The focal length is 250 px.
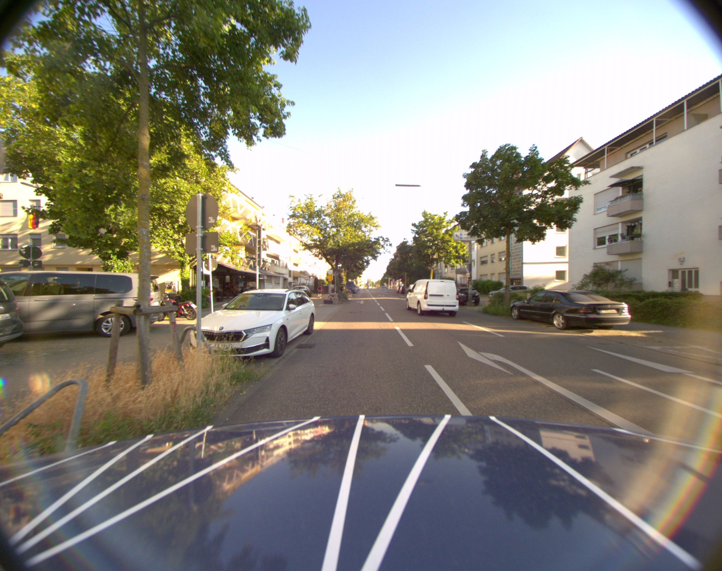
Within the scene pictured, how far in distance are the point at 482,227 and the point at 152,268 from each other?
81.2 feet

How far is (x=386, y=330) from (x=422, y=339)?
6.22 ft

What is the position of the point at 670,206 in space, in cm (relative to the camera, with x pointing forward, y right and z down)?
(1549, 1880, -498)

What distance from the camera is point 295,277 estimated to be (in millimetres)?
51797

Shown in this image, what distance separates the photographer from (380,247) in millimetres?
27918

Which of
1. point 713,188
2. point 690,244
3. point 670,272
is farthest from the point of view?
point 670,272

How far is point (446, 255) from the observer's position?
28.6 m

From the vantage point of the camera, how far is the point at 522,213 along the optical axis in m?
11.4

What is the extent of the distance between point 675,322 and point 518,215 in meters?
6.66

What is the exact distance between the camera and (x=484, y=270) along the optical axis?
38.4m

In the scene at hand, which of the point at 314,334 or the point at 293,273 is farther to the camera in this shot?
the point at 293,273

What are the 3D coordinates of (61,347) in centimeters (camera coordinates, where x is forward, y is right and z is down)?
(667, -792, 155)

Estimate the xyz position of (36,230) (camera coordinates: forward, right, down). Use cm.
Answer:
(2042, -2629, -464)

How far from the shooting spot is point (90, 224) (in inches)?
514

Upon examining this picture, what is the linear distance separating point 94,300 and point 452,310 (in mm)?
12066

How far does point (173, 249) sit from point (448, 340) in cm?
2238

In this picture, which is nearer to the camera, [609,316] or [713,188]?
[609,316]

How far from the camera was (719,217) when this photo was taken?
13.3 meters

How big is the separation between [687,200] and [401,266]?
1210 inches

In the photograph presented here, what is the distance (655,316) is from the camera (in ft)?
32.5

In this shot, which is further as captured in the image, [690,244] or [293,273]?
[293,273]

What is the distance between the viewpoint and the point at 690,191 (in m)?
14.5

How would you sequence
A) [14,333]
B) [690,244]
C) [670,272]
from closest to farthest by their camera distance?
[14,333]
[690,244]
[670,272]
